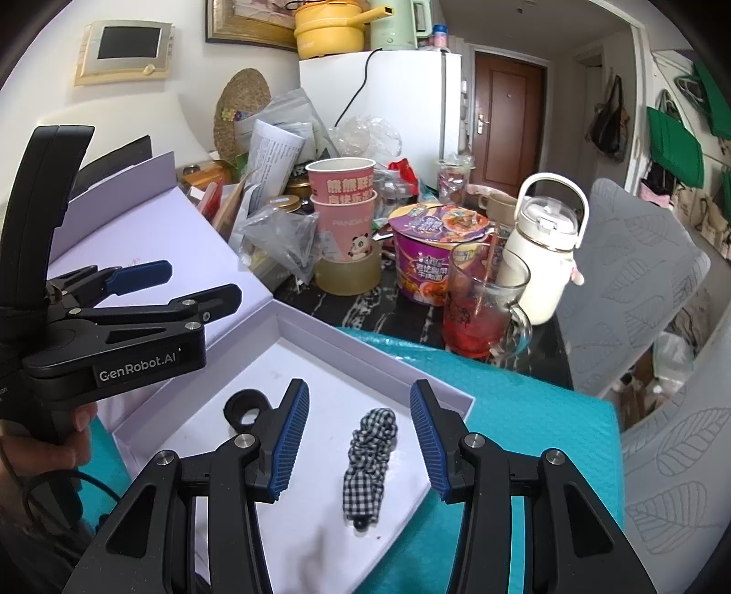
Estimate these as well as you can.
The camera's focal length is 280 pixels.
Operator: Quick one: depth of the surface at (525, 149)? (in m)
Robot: 2.650
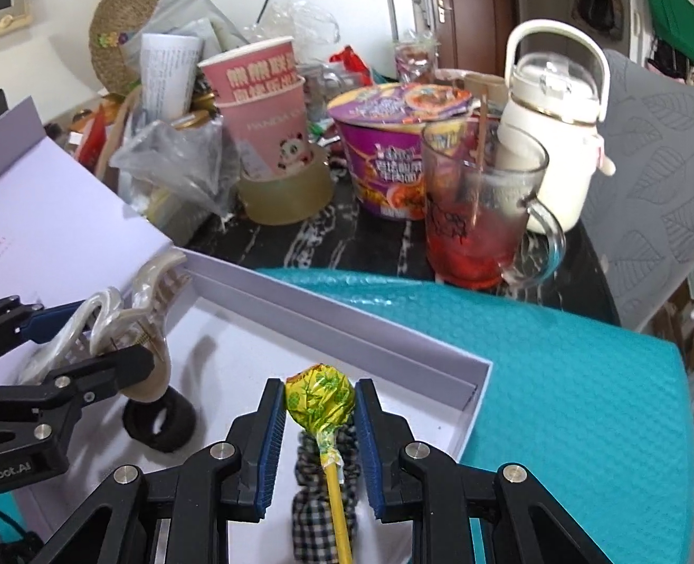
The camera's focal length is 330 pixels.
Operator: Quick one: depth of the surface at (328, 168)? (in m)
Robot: 0.326
